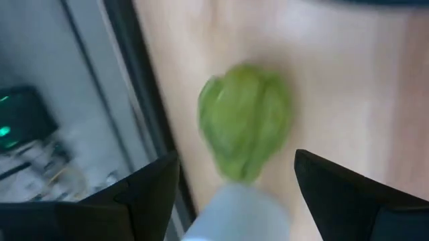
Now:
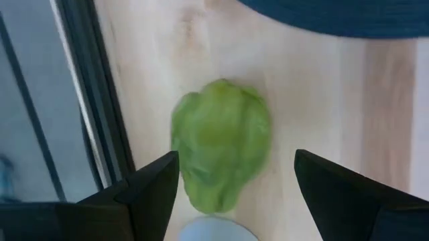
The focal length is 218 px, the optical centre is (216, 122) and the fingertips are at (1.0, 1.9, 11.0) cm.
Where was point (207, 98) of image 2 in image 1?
[228, 83]
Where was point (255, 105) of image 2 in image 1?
[272, 91]
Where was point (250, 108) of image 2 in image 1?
[267, 93]
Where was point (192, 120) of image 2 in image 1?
[215, 104]
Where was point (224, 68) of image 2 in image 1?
[250, 49]
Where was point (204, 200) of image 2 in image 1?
[229, 172]
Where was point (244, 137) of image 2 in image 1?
[260, 120]
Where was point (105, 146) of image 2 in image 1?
[149, 120]
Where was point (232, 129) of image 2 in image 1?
[249, 114]
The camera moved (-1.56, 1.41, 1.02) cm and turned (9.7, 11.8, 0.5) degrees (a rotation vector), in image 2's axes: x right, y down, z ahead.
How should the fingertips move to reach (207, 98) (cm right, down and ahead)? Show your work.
In image 1: (228, 83)
Lens distortion: small
Without the rotation = (228, 83) rotated by (-9.7, -11.8, -0.5) degrees = (183, 120)
Shift in x = 183 − 207 = -24 px
Pixels from centre = 183 − 216 = -33 px
Depth = (focal length × move right − pixels from centre × move ahead) / shift = (218 × (-1.56) − (-33) × 1.02) / (-24) = (-340.08 − (-33.66)) / (-24) = -306.42 / (-24) = 12.8 cm
Right of the camera = (x − centre x) × depth / focal length = (207 − 216) × 12.8 / 218 = -0.5 cm
Down from the camera = (y − centre y) × depth / focal length = (98 − 122) × 12.8 / 218 = -1.4 cm
From the fingertips = (right, down, depth) − fingertips = (-0.5, -1.4, 12.8) − (1.0, 1.9, 11.0) = (-1.5, -3.3, 1.8) cm
Between the fingers? no
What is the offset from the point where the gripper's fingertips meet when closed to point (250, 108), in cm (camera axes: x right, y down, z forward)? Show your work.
In image 1: (267, 93)
Lens distortion: small
Without the rotation = (267, 93) rotated by (-9.7, -11.8, -0.5) degrees = (221, 130)
Shift in x = 221 − 250 = -29 px
Pixels from centre = 221 − 216 = 5 px
Depth = (focal length × move right − pixels from centre × move ahead) / shift = (218 × (-1.56) − 5 × 1.02) / (-29) = (-340.08 − 5.1) / (-29) = -345.18 / (-29) = 11.9 cm
Right of the camera = (x − centre x) × depth / focal length = (250 − 216) × 11.9 / 218 = 1.9 cm
Down from the camera = (y − centre y) × depth / focal length = (108 − 122) × 11.9 / 218 = -0.8 cm
From the fingertips = (right, down, depth) − fingertips = (1.9, -0.8, 11.9) − (1.0, 1.9, 11.0) = (0.9, -2.7, 0.9) cm
Between the fingers? no
